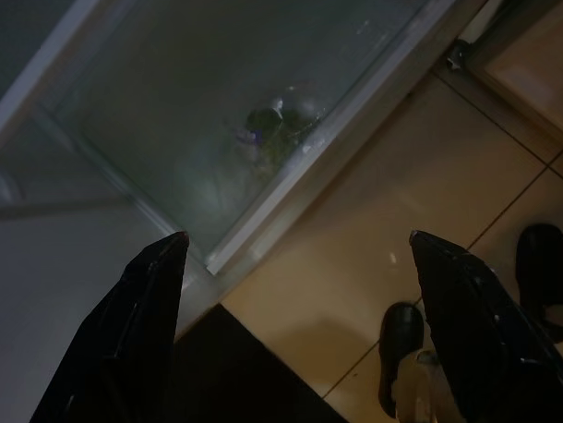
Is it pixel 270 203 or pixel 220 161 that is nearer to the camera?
pixel 270 203

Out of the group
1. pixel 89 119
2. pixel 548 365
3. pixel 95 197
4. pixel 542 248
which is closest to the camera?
pixel 548 365

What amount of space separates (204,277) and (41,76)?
0.303m

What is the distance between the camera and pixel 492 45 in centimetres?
51.2

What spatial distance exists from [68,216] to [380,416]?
615 millimetres

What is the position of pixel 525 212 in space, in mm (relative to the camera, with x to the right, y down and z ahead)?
(412, 2, 626)

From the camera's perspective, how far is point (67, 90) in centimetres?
48.9

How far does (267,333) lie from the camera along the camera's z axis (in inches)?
26.96

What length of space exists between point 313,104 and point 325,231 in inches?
8.73

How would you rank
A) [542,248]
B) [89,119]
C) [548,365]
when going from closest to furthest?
[548,365], [89,119], [542,248]

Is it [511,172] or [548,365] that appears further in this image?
[511,172]

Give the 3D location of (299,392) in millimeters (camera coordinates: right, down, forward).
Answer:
(32, 329, 672)

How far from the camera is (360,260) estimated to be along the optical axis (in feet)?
2.174

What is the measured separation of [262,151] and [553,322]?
1.774 feet

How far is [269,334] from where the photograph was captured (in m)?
0.685

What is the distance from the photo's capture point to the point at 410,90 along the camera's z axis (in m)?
0.619

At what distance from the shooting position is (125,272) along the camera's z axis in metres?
0.083

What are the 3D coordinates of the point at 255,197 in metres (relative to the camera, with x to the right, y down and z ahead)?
(-0.031, -0.017, 0.431)

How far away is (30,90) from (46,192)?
0.190m

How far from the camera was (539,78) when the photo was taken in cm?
51.8

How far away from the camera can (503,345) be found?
68mm

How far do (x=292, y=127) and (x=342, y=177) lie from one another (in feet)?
0.460
